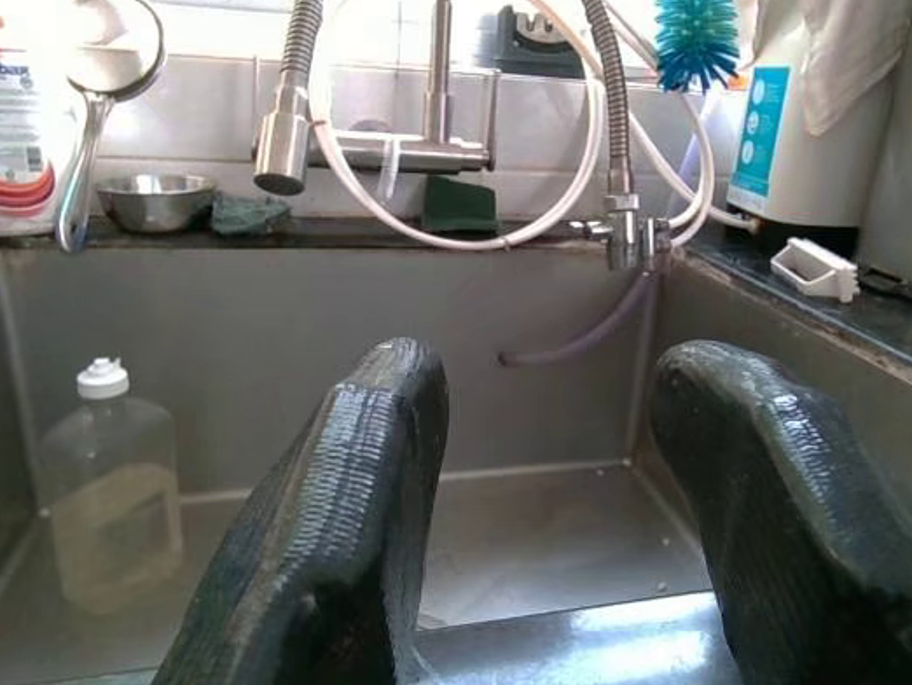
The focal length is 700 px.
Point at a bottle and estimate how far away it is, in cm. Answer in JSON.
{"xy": [110, 479], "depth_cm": 45.4}
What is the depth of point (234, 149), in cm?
56.8
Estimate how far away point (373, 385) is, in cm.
7.8
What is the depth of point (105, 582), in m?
0.47
